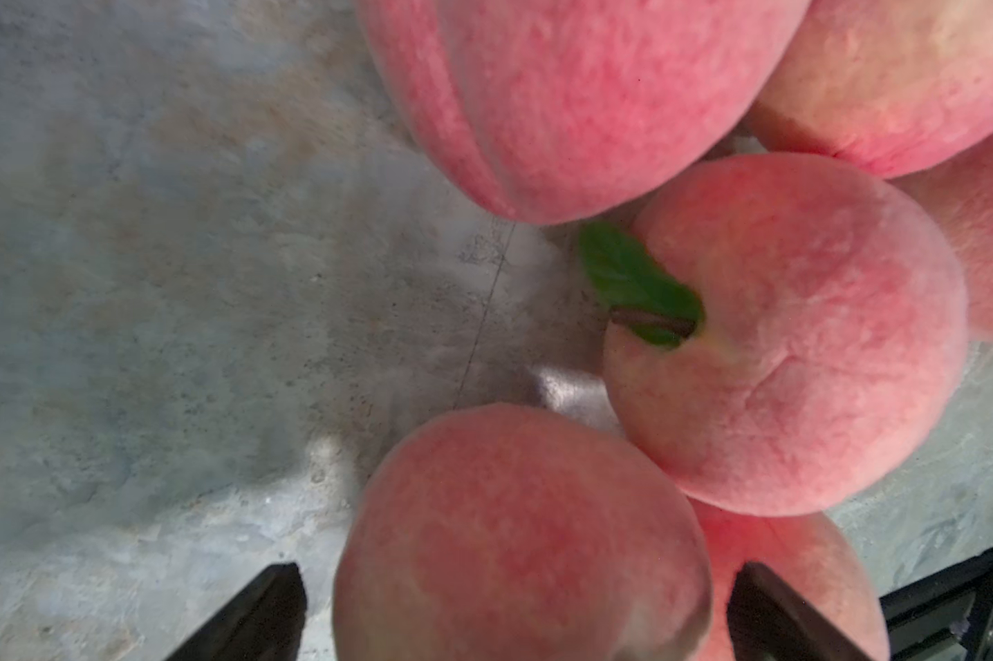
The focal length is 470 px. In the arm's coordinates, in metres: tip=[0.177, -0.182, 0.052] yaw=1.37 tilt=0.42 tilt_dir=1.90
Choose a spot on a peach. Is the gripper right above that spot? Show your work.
Peach: at (522, 574)
Where the gripper would land: (512, 583)
Offset right in the image ~ -0.004 m
Offset up in the image ~ 0.016 m
Image right, in the arm's axes = (cos(yaw), sin(yaw)) = (cos(1.37), sin(1.37)) = (0.199, 0.980)
Image up, in the arm's axes = (-sin(yaw), cos(yaw)) = (-0.980, 0.199)
Move = offset right * image right + offset up * image up = -0.004 * (0.199, 0.980) + 0.016 * (-0.980, 0.199) = (-0.016, -0.001) m
Target = tip + move = (0.177, -0.182) + (-0.016, -0.001) = (0.161, -0.183) m
Length of the move = sqrt((-0.016)**2 + (-0.001)**2) = 0.016 m
Lined up (within 0.02 m)? 0.016 < 0.02, so yes
